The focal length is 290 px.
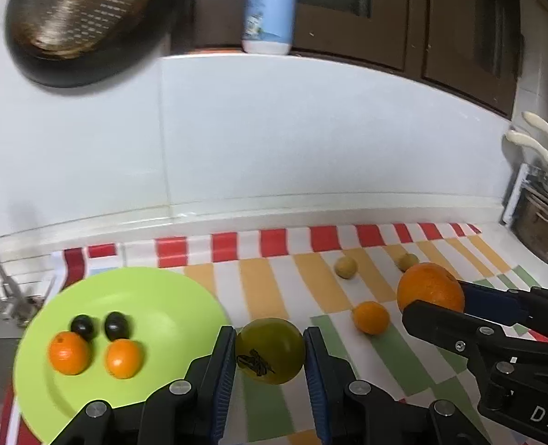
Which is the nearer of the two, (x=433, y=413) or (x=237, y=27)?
(x=433, y=413)

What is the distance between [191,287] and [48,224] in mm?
236

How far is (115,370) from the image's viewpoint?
0.579ft

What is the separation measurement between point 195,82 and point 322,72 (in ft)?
0.493

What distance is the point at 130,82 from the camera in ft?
0.852

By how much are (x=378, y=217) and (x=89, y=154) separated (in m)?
0.415

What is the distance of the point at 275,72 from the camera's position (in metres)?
0.301

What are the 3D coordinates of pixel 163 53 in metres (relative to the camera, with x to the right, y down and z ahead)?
(-0.120, -0.193, 0.260)

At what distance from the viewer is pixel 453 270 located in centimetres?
36.0

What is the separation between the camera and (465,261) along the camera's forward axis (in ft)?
1.253

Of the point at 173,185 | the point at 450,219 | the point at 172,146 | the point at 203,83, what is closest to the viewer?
the point at 203,83

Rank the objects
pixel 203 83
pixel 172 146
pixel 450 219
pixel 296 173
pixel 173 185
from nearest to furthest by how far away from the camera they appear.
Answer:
pixel 203 83 < pixel 172 146 < pixel 173 185 < pixel 296 173 < pixel 450 219

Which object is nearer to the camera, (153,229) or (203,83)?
(203,83)

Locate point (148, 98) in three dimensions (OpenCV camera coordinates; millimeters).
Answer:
(-138, -144, 276)

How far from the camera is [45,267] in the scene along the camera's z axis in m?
0.301

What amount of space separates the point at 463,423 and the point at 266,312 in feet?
0.781

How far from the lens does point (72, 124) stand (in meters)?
0.258

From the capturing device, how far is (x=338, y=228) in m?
0.407

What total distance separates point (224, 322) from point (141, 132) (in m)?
0.229

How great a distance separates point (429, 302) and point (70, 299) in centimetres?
32.9

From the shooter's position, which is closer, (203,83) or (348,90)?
(203,83)

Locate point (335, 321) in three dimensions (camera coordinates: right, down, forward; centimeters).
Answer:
(6.3, 9.9, 27.1)

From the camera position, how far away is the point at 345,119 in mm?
353
